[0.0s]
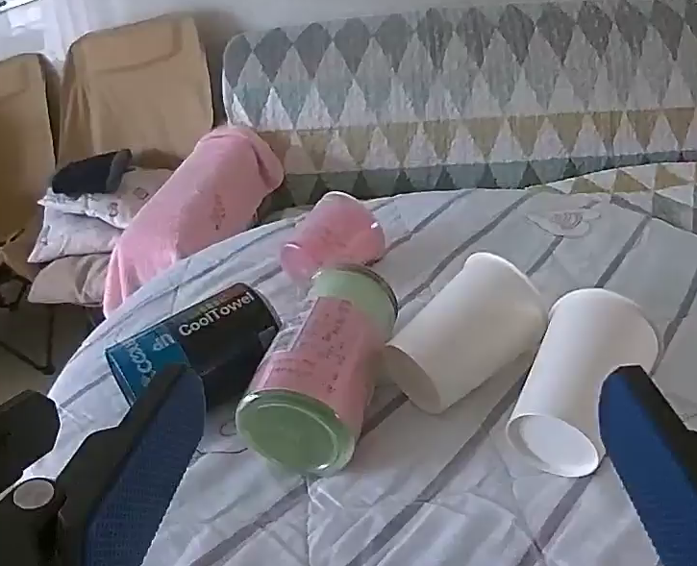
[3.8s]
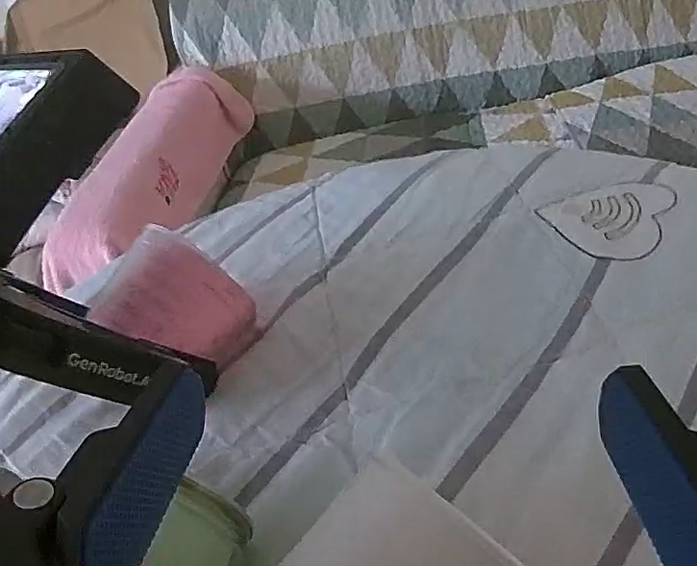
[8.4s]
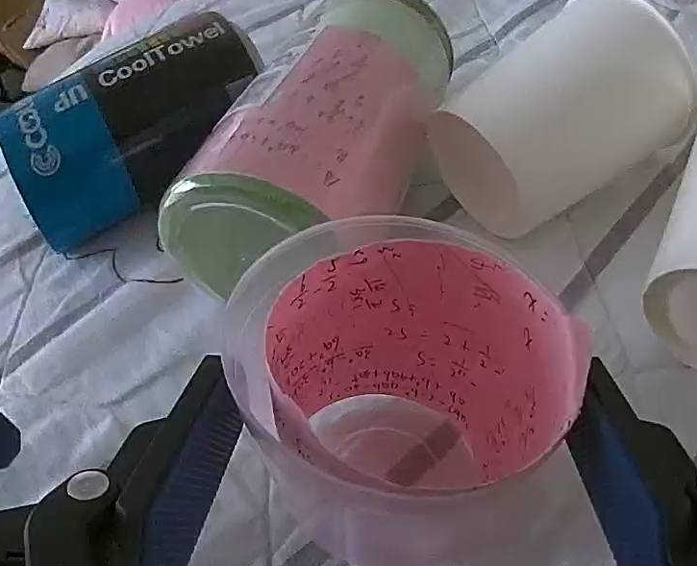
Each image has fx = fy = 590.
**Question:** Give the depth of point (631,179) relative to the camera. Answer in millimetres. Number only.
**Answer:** 217

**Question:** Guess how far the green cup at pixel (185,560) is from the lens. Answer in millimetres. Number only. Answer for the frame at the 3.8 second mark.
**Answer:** 155

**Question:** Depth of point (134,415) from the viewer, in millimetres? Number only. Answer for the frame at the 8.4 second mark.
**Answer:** 179

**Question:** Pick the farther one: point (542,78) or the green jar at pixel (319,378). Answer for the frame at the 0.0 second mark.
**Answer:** point (542,78)

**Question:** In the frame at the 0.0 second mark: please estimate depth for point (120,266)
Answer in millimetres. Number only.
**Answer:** 1008

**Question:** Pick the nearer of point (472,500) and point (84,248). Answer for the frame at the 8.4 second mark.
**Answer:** point (472,500)

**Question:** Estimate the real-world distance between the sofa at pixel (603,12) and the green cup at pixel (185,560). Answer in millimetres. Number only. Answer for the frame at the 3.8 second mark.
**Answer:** 1188

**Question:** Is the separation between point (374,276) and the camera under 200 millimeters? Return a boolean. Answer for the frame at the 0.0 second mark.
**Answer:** false

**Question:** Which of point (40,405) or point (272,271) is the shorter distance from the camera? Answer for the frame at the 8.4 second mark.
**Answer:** point (272,271)

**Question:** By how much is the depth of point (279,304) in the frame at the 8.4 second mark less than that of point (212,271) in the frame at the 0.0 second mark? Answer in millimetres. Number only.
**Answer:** 425

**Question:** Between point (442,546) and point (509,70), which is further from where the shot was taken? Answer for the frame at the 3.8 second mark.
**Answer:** point (509,70)

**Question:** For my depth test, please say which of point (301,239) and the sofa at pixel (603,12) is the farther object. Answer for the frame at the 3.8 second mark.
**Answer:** sofa at pixel (603,12)

